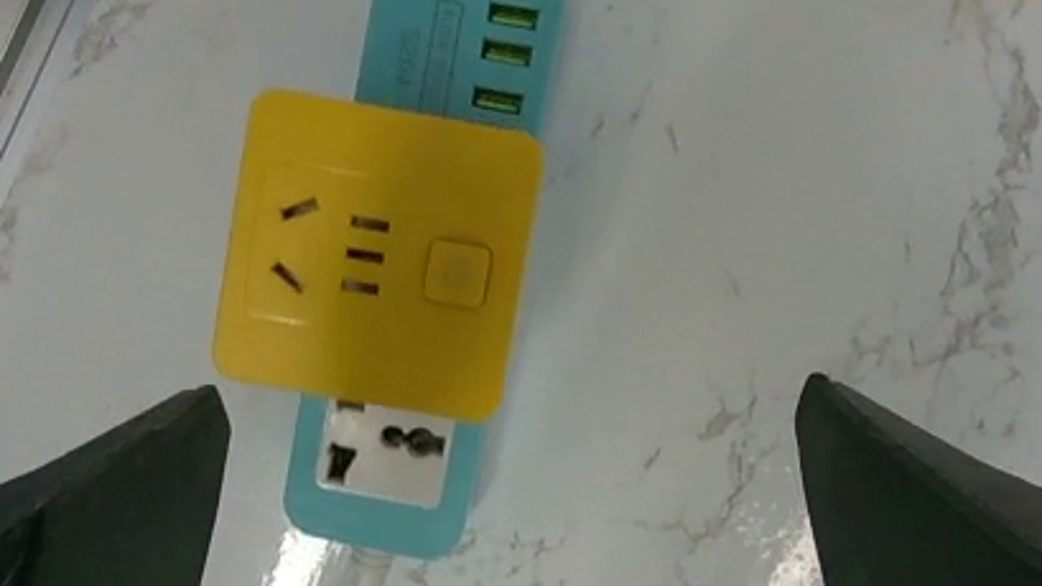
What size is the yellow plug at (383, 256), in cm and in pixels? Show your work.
True size ≈ 5.8 cm
Edge pixels: (232, 231), (521, 280)
Apparent size = √((521 − 232)² + (280 − 231)²) = 293 px
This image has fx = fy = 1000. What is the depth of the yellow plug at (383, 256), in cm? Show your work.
Distance from the camera = focal length × true size / apparent size = 1000 × 5.8 / 293 = 19.8 cm
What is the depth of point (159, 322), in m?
0.294
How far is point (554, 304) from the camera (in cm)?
28.9
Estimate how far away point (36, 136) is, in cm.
29.4
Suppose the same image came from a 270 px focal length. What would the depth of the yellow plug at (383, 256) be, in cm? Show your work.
Distance from the camera = focal length × true size / apparent size = 270 × 5.8 / 293 = 5.3 cm
